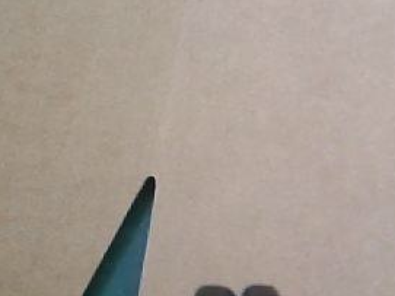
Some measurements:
Q1. Where along the depth axis is the spot at pixel column 277, row 225, counting from the camera in cm?
A1. 19.9 centimetres

Q2. How far away does the spot at pixel column 142, row 85 sit from the point where this was shot in cm?
A2. 21.8 centimetres

Q3. Where along the depth axis is the spot at pixel column 274, row 277, counting from the camera in cm?
A3. 19.3 centimetres

Q4. Need depth of the spot at pixel column 127, row 47 from the camera. In cm, please.
A4. 22.3 centimetres

